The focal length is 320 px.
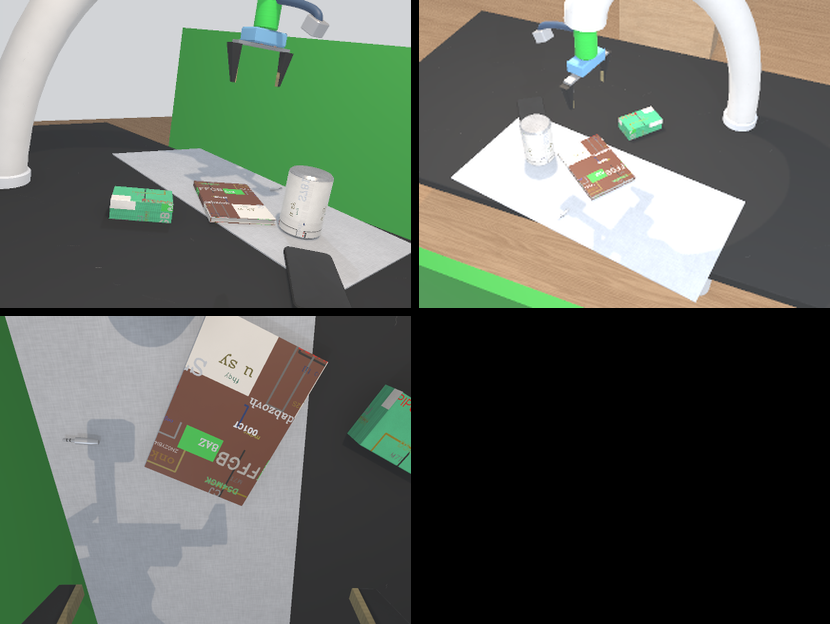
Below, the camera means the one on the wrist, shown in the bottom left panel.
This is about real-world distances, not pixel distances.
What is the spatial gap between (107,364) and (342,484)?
0.946ft

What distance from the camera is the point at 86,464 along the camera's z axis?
1.196 feet

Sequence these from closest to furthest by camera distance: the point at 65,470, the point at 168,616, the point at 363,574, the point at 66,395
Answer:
the point at 66,395 < the point at 65,470 < the point at 363,574 < the point at 168,616

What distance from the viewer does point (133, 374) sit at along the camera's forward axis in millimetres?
319

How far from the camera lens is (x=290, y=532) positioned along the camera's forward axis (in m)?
0.40

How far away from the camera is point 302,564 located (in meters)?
0.42

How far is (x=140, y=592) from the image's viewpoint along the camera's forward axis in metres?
0.45

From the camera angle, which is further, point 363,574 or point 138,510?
point 363,574

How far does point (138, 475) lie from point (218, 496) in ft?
0.31

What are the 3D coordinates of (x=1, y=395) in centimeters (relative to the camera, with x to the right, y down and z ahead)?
(-47.2, -17.1, 73.8)

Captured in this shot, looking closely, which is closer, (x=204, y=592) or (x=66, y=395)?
(x=66, y=395)

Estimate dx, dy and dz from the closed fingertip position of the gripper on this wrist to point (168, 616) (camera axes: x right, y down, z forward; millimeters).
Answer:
(-59, 169, 347)

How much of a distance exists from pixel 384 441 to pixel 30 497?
761 millimetres

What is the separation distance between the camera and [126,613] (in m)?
0.47

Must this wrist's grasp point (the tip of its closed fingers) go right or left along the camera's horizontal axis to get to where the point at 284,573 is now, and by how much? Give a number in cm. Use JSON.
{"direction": "right", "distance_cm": 10.3}

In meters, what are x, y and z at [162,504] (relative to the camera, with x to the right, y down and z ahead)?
(-0.052, 0.041, 0.386)

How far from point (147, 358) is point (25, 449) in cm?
61.7

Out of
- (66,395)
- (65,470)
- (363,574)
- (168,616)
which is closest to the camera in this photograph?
(66,395)

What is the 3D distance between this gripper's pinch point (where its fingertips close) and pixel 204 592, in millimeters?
347

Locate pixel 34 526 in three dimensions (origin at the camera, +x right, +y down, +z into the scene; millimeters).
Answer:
(-410, 135, 771)

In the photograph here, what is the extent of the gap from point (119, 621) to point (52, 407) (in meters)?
0.33

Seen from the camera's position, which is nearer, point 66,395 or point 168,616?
point 66,395

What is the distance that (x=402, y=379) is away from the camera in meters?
0.32

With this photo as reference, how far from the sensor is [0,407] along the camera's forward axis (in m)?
0.73

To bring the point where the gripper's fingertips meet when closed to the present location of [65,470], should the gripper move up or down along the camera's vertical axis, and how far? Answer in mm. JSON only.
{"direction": "up", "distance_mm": 47}

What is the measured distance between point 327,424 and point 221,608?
297 millimetres

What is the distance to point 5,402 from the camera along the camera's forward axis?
749mm
